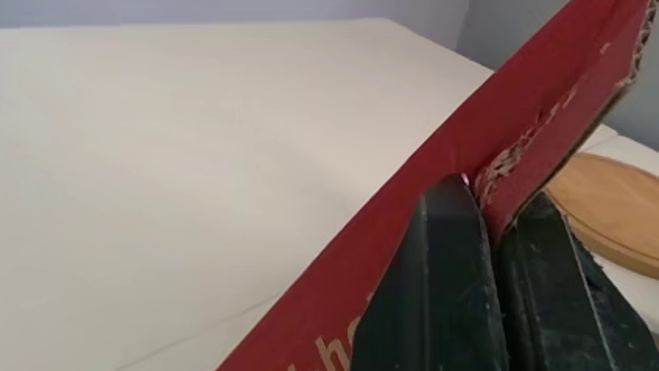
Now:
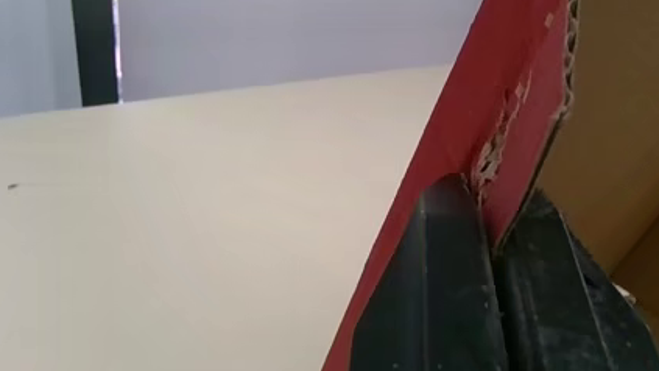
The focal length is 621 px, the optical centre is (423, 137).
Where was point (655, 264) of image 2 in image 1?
hidden
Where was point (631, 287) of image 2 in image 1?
hidden
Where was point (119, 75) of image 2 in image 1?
out of view
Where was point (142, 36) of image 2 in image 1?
out of view
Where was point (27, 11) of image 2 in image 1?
out of view
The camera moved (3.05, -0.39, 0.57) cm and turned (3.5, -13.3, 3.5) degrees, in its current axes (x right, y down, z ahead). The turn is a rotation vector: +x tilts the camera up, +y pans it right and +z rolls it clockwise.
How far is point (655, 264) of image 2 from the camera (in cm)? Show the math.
Same point in image 1: hidden, so can't triangulate
Depth: about 29.7 cm
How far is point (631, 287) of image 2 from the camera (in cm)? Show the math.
Same point in image 1: hidden, so can't triangulate
Depth: about 31.1 cm
